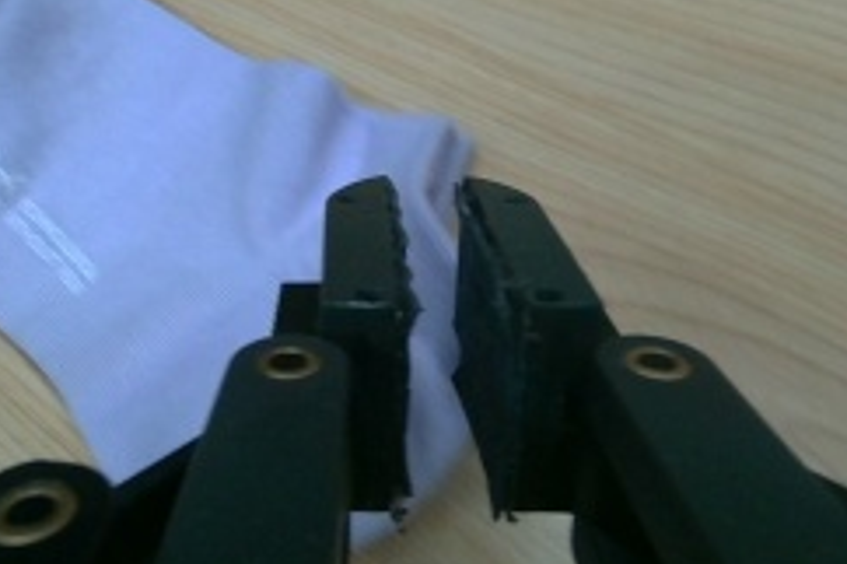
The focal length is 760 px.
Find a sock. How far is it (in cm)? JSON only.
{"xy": [92, 211], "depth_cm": 16.7}
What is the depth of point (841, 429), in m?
0.127
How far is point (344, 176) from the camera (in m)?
0.163
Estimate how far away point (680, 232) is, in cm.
15.0
